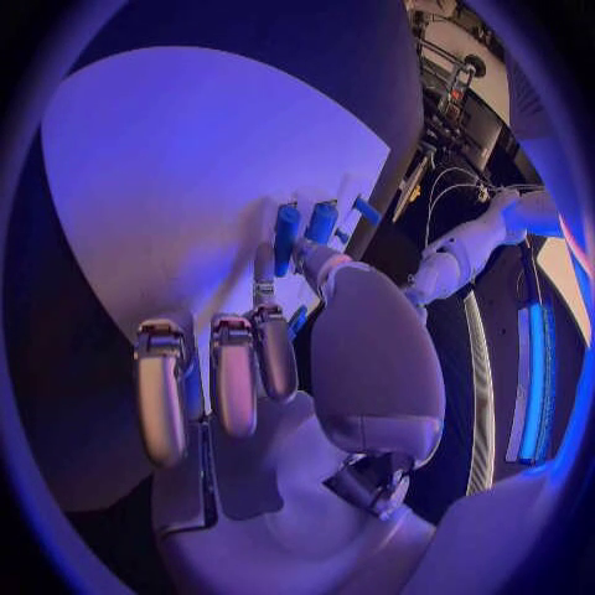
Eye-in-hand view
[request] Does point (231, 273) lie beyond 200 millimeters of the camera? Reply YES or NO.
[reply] NO
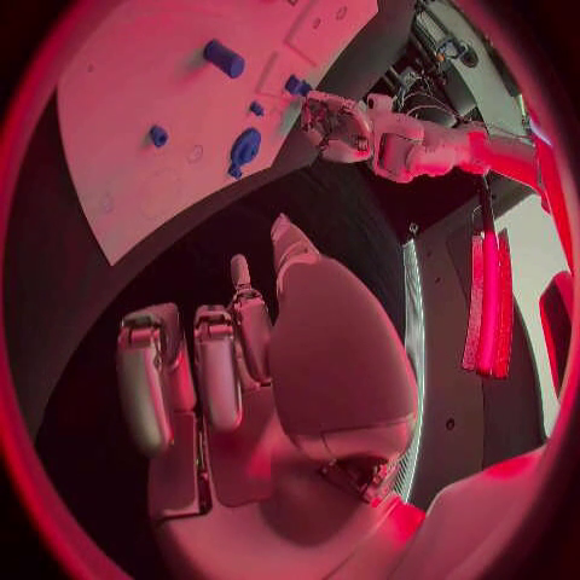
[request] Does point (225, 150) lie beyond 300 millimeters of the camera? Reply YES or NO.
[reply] NO
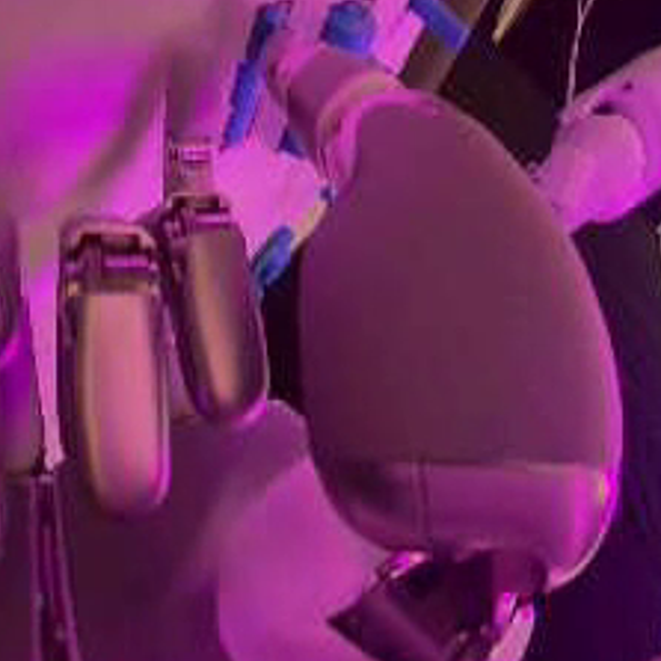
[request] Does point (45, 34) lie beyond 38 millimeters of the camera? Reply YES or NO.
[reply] YES
